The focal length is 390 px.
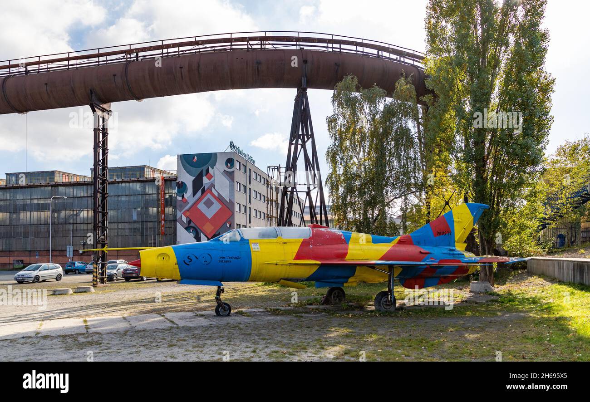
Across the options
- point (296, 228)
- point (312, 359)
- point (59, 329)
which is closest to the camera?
point (312, 359)

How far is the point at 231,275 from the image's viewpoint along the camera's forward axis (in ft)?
42.5

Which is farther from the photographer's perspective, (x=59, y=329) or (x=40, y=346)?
(x=59, y=329)

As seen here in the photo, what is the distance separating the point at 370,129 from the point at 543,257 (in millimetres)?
13115

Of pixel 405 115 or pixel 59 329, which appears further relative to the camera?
pixel 405 115

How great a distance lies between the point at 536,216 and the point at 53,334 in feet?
74.2

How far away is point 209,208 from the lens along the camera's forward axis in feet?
182

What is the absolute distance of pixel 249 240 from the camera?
1351 cm

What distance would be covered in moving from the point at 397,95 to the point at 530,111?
29.2ft

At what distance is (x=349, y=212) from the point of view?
2506cm

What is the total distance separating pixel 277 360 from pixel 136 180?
70.7 m

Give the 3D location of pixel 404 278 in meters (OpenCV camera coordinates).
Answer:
(4.41, 3.11, 15.68)

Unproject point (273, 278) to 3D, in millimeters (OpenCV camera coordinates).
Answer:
(-743, 2726, 13727)

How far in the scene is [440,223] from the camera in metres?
16.7

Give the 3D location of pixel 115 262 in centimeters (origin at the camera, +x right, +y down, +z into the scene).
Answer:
(-2102, 715, 4562)

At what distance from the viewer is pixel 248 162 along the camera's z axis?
64375mm

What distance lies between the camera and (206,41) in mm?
27000

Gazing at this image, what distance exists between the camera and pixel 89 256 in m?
73.5

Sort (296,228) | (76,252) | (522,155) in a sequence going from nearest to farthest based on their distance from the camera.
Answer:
(296,228), (522,155), (76,252)

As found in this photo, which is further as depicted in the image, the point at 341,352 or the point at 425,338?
the point at 425,338

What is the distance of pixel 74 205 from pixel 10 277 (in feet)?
99.8

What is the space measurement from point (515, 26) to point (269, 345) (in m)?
20.6

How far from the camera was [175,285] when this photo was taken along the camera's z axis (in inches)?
1212
